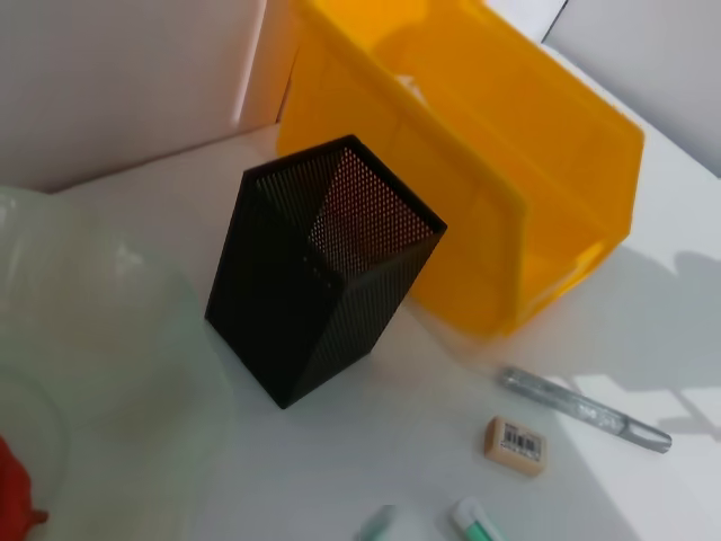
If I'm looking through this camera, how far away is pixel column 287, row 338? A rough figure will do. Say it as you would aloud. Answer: Thirty-three centimetres
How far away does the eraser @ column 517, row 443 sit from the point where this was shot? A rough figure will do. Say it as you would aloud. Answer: Thirty-nine centimetres
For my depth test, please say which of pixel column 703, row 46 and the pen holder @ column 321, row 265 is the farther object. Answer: Pixel column 703, row 46
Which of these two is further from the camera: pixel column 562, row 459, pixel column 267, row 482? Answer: Pixel column 562, row 459
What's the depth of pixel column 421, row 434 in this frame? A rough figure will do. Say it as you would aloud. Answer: Thirty-eight centimetres
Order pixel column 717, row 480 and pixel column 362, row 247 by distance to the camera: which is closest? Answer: Pixel column 362, row 247
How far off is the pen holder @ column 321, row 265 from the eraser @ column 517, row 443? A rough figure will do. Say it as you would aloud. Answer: Seventeen centimetres
